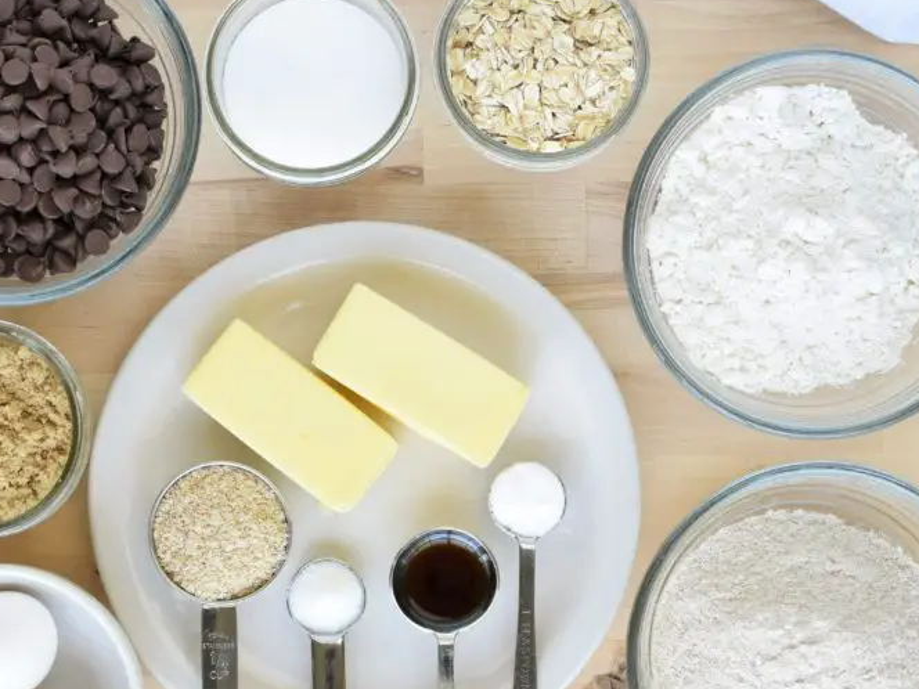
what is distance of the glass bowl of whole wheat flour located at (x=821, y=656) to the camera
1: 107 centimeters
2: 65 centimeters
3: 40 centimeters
2
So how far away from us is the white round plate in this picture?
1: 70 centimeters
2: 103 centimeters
1
